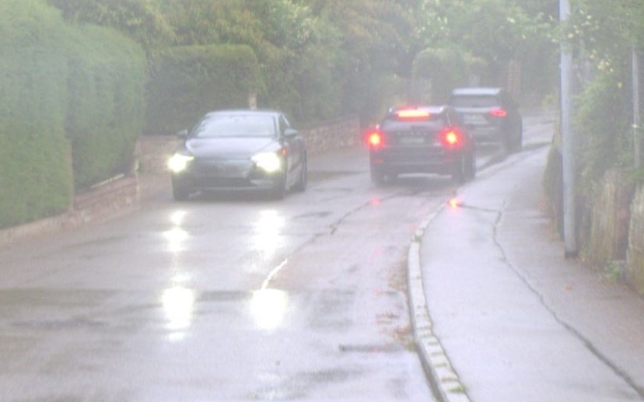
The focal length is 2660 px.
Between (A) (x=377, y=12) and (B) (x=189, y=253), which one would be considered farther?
(A) (x=377, y=12)

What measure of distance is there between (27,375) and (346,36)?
4853cm

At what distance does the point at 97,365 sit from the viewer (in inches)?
617

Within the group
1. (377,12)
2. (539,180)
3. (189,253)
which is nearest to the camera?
(189,253)

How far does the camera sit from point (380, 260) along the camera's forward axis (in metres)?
25.8

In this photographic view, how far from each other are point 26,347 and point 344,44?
151ft

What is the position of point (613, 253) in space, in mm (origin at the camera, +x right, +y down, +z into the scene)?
(2625, 474, 24247)

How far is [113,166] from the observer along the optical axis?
3896cm

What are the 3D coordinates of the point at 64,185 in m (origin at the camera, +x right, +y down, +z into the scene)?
(-3.31, -0.20, 34.16)

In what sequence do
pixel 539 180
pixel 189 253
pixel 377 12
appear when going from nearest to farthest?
pixel 189 253 < pixel 539 180 < pixel 377 12

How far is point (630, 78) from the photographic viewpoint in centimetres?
2440

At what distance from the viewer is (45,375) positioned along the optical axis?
1517 centimetres

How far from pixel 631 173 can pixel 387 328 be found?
650 centimetres

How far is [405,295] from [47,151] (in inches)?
475

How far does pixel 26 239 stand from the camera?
94.5 feet

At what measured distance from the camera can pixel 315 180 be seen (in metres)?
44.5

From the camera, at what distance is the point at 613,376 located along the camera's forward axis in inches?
555

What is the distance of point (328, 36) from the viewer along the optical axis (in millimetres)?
59563

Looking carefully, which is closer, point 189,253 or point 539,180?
point 189,253

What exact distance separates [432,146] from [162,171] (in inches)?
282

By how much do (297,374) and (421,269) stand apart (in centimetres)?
935

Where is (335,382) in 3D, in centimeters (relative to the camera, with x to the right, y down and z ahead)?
(8, 102, 1516)
